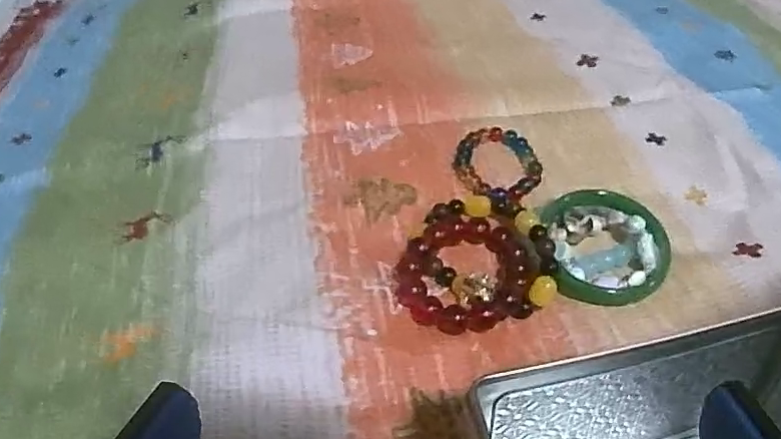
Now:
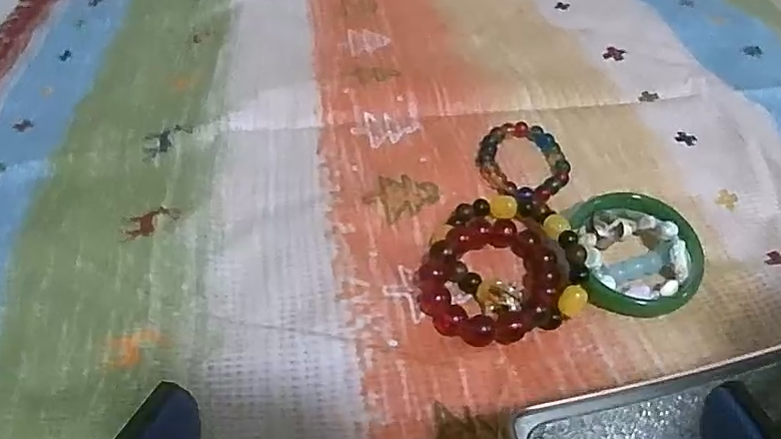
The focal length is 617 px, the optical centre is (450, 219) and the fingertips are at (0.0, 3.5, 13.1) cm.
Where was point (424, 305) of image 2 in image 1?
[402, 297]
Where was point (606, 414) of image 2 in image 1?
[567, 385]
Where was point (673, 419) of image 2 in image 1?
[635, 393]
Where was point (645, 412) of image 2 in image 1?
[606, 385]
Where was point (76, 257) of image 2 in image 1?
[72, 260]
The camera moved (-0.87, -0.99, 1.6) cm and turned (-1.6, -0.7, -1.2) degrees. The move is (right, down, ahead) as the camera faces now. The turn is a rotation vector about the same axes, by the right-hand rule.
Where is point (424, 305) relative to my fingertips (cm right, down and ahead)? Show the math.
In image 1: (402, 297)
Lens distortion: small
Without the rotation = (402, 297) rotated by (1.6, 0.7, 1.2) degrees = (408, 279)
Parallax in y = 279 - 305 = -26 px
Pixels from centre = 279 - 219 = 60 px
Depth = (focal length * move down - pixels from centre * move ahead) / parallax = (617 * (-0.99) - 60 * 1.6) / (-26) = (-610.83 - 96) / (-26) = -706.83 / (-26) = 27.2 cm
Right of the camera = (x - centre x) * depth / focal length = (424 - 450) * 27.2 / 617 = -1.1 cm
Down from the camera = (y - centre y) * depth / focal length = (305 - 219) * 27.2 / 617 = 3.8 cm
Offset = (right, down, depth) - fingertips = (-1.1, 3.8, 27.2) - (0.0, 3.5, 13.1) = (-1.1, 0.3, 14.1) cm
Between the fingers? no
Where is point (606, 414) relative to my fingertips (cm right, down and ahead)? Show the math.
In image 1: (567, 385)
Lens distortion: too large to triangulate
Estimated depth ~ 17.3 cm
Right of the camera ~ 4.6 cm
Down from the camera ~ 5.8 cm
Offset = (right, down, depth) - fingertips = (4.6, 5.8, 17.3) - (0.0, 3.5, 13.1) = (4.6, 2.3, 4.2) cm
Between the fingers? no
